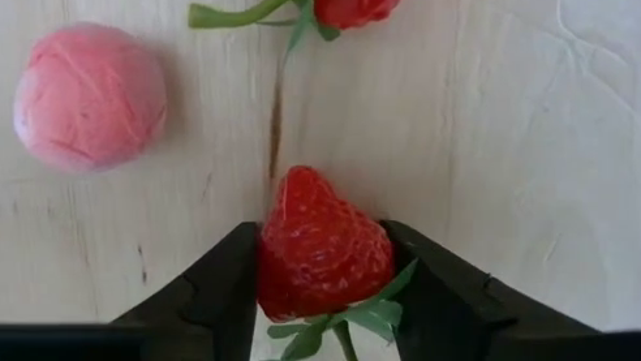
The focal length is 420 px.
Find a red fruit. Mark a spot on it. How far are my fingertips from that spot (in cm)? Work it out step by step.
Where the fingertips would meet: at (307, 240), depth ≈ 11.0 cm
Red fruit: at (326, 262), depth ≈ 7.5 cm
Forward = object depth − fingertip depth = 7.5 − 11.0 = -3.5 cm
Right of the fingertips ≈ 0.0 cm
Down from the fingertips ≈ -0.2 cm
Distance = √(forward² + right² + down²) = √((-3.5)² + 0.0² + (-0.2)²) = 3.5 cm
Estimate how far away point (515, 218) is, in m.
0.09
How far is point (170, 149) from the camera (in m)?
0.09
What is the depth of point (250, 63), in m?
0.09
